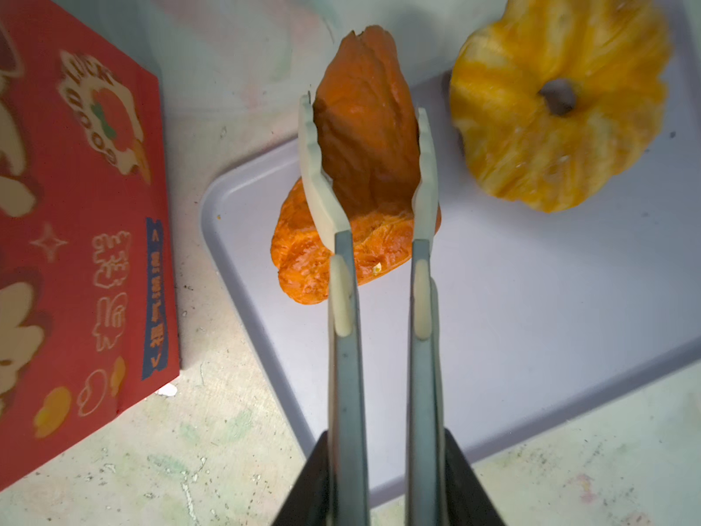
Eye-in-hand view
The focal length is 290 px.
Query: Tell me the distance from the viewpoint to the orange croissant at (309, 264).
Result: 14.3 cm
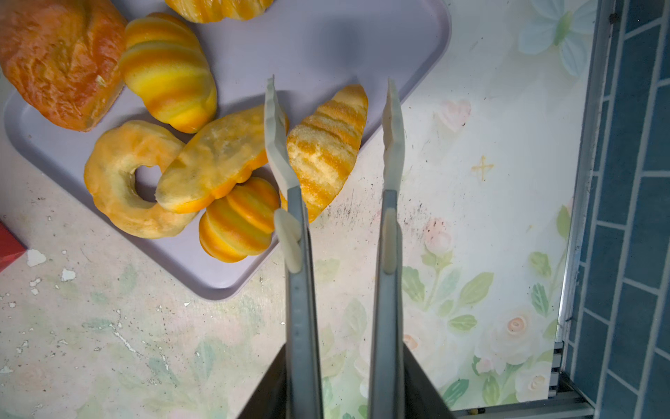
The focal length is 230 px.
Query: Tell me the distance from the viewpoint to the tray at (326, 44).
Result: 23.6 cm
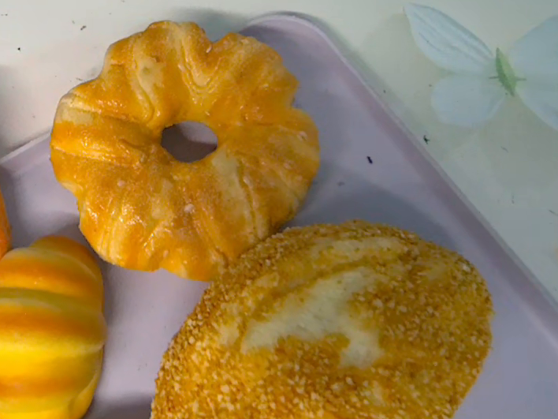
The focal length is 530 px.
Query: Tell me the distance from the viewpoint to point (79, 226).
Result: 29.0 cm
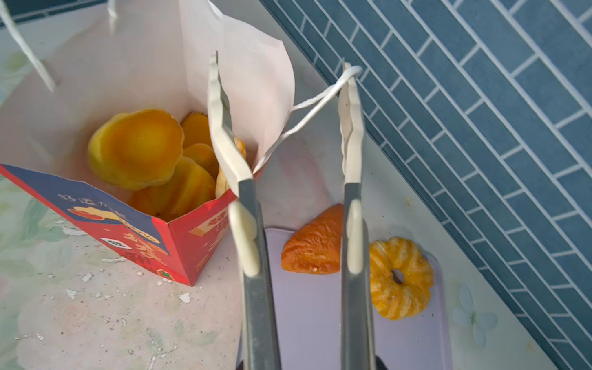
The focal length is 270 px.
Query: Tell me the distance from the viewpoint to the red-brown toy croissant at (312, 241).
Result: 43.5 cm
